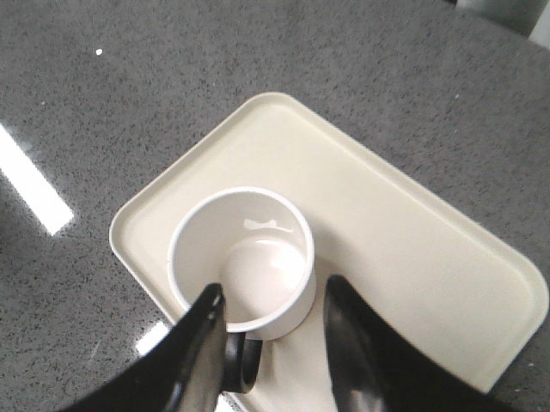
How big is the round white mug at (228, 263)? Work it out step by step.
True size ≈ 9.1 cm
Opposite edges: (168, 263), (313, 263)
Apparent size = 313 - 168 = 145 px
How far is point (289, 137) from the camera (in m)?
0.40
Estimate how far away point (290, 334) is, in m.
0.32
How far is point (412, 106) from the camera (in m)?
0.40
